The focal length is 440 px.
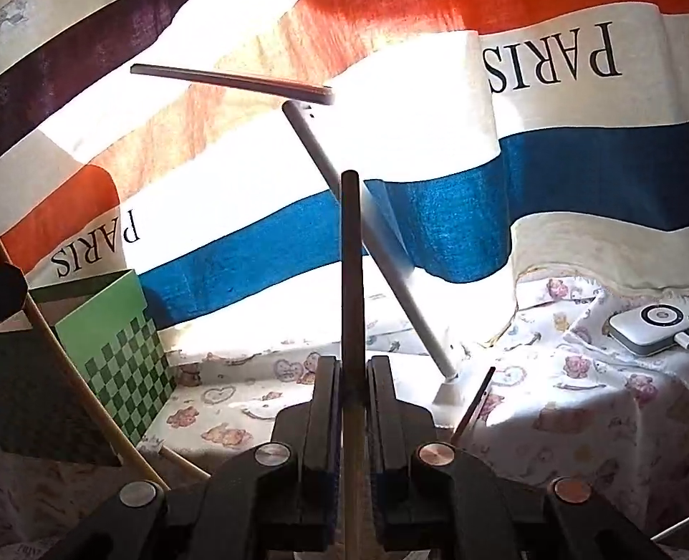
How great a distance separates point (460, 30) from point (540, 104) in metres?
0.100

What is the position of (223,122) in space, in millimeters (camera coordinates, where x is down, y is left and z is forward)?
(-132, 103, 345)

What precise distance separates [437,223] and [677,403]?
0.251 metres

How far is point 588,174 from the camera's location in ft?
0.865

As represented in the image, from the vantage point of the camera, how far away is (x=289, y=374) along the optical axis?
1.353 ft

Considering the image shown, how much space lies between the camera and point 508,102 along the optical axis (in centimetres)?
28.9

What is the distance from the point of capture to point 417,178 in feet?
0.801

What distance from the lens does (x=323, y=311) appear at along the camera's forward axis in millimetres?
405

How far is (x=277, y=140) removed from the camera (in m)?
0.343

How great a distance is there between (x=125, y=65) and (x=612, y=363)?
51.3cm

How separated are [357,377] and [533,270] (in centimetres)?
27.0

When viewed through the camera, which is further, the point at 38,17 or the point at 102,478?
the point at 102,478

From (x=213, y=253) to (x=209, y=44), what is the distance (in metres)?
0.190

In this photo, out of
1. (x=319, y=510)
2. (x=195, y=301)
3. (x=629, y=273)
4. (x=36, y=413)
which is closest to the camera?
(x=319, y=510)

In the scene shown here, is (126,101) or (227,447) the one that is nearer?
(227,447)

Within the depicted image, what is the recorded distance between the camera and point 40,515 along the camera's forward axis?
0.381 meters

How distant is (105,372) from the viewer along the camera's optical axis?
31.7 centimetres

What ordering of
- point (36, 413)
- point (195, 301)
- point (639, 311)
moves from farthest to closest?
point (195, 301), point (639, 311), point (36, 413)

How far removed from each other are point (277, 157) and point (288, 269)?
0.101m

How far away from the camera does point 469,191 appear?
0.779ft

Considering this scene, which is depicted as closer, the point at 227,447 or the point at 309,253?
the point at 227,447

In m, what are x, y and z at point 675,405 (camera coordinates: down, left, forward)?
(0.105, -0.262, 0.268)

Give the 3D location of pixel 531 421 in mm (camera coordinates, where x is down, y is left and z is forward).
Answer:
(105, -136, 290)
